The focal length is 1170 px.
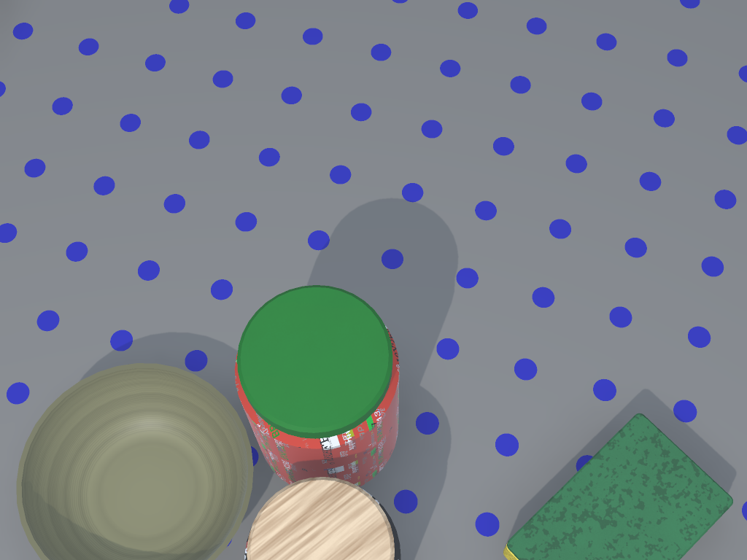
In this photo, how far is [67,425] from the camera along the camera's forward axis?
68.8 cm

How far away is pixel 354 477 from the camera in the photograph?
664mm

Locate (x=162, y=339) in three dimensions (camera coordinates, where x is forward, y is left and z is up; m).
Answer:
(0.734, 0.132, -0.037)

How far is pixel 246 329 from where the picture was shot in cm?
59.3

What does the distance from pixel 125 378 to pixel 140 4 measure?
29.1 centimetres

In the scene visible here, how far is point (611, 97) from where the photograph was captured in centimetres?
79.6

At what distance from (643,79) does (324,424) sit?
1.222 ft

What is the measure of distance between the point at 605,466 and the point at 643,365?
84 millimetres

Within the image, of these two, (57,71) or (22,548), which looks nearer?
(22,548)

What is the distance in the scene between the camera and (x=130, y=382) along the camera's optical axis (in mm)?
693

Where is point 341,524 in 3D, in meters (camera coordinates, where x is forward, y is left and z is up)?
(0.577, 0.016, -0.121)

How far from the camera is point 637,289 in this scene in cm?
74.2

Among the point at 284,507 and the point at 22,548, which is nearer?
the point at 284,507

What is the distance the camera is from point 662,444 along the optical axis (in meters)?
0.672

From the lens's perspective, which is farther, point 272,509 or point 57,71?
point 57,71

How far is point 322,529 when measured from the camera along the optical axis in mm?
576

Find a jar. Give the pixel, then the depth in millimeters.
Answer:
[320,385], 580 millimeters

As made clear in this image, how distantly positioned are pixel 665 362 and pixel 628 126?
0.167 meters
